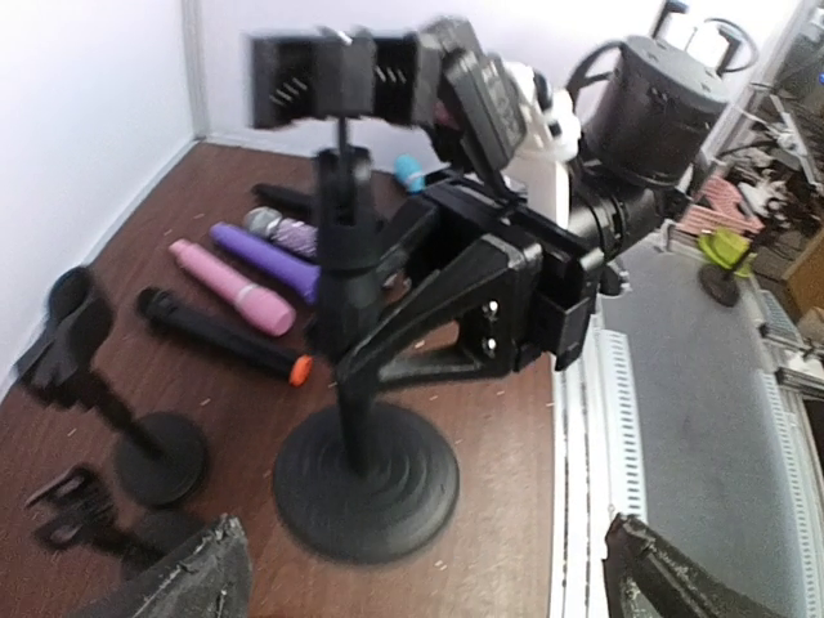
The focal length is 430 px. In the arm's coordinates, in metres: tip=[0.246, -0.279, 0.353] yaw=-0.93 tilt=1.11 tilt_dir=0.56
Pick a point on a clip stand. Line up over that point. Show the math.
Clip stand: pixel (161, 456)
Spot straight below the gripper: (373, 599)
Gap right in the image ≈ -0.233 m
Gap up in the image ≈ 0.113 m
Image right, in the arm's axes = (cos(yaw), sin(yaw)) = (cos(-0.93), sin(-0.93)) = (0.598, -0.802)
Image up, in the arm's axes = (-sin(yaw), cos(yaw)) = (0.802, 0.598)
Move = gap right * image right + gap up * image up = -0.233 * (0.598, -0.802) + 0.113 * (0.802, 0.598) = (-0.049, 0.254) m
New position = tip + move = (0.246, -0.279) + (-0.049, 0.254) = (0.197, -0.025) m
Distance to move = sqrt((-0.049)^2 + 0.254^2) = 0.259 m
Lined up before moving (within 0.02 m)? 0.259 >= 0.02, so no
